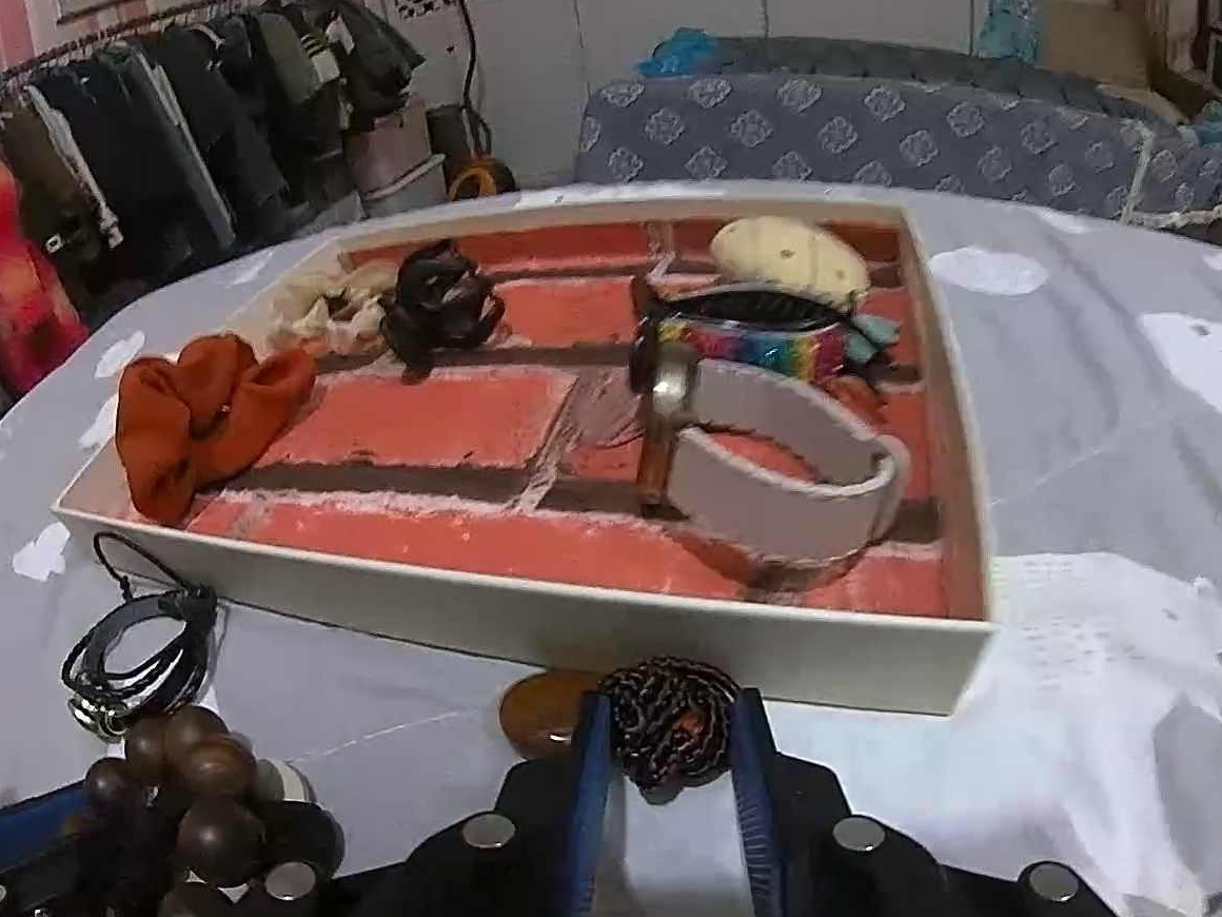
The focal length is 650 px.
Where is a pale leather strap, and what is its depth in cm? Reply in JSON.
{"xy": [736, 501], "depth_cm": 14.9}
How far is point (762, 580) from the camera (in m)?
0.163
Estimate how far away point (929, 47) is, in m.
2.237
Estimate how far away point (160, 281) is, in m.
1.284
